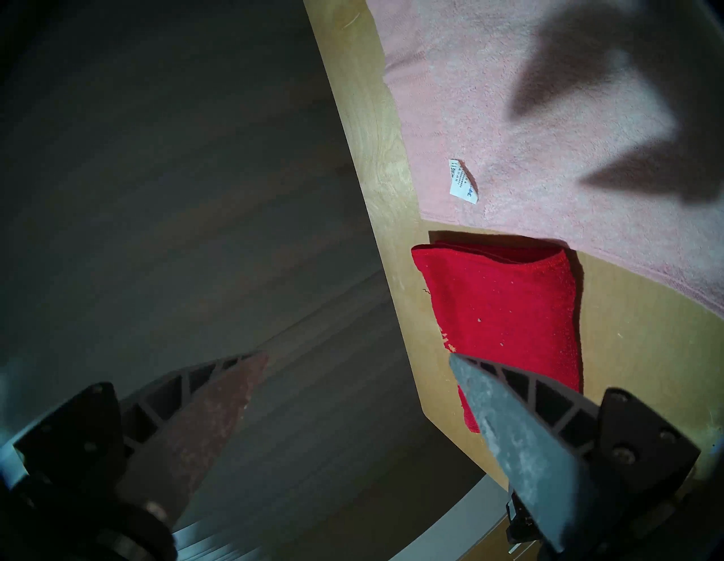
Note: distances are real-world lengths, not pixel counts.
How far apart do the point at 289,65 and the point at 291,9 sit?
0.169 meters

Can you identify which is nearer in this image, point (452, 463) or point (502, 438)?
point (502, 438)

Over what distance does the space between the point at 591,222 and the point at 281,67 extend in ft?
2.909

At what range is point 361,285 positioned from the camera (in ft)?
3.865

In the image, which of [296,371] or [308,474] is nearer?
[296,371]

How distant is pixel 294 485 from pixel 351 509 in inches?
27.29

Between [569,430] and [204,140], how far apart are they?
2.943 feet

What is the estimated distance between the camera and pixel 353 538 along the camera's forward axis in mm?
1651

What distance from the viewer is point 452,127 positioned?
219 mm

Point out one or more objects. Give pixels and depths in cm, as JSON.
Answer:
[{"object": "small white label", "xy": [462, 182], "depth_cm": 23.4}]

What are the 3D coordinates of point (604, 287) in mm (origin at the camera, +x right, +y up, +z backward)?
(186, -7, -182)

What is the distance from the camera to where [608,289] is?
0.180 m

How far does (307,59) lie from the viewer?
29.58 inches

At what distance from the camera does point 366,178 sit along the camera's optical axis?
1.248 feet

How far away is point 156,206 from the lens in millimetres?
695

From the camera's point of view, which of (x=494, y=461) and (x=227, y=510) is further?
(x=227, y=510)

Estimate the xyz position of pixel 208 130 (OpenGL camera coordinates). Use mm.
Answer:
(-410, 403, -691)

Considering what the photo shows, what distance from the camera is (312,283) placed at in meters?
1.054
